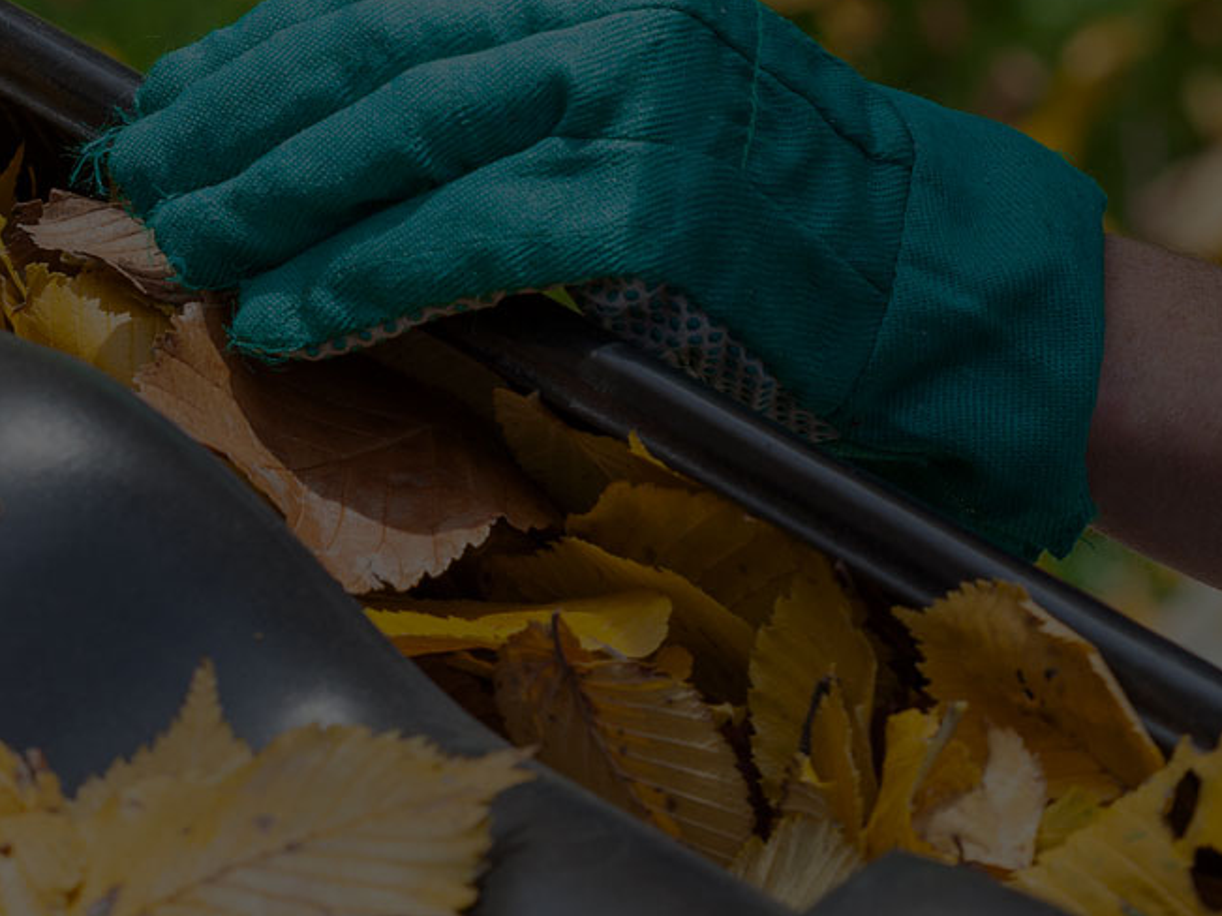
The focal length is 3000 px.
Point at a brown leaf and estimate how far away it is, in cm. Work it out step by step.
Position in the image: (344, 455)
Edge pixels: (152, 357), (584, 592)
Apparent size = sqrt((584 - 152)**2 + (592 - 357)**2) = 492 px
True size ~ 10.2 cm
Distance from the camera = focal length * true size / apparent size = 3000 * 10.2 / 492 = 62.2 cm
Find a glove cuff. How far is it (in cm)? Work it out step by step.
Position in the image: (988, 333)
Edge pixels: (986, 119), (992, 541)
Apparent size = sqrt((992 - 986)**2 + (541 - 119)**2) = 422 px
True size ~ 9.3 cm
Distance from the camera = focal length * true size / apparent size = 3000 * 9.3 / 422 = 66.1 cm
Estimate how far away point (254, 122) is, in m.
0.643
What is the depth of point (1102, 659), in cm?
54.1
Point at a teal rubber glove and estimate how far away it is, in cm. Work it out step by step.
Position in the image: (639, 196)
Edge pixels: (171, 59), (1100, 333)
Apparent size = sqrt((1100 - 171)**2 + (333 - 59)**2) = 969 px
True size ~ 21.0 cm
Distance from the camera = focal length * true size / apparent size = 3000 * 21.0 / 969 = 65.0 cm
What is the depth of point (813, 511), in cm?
57.1
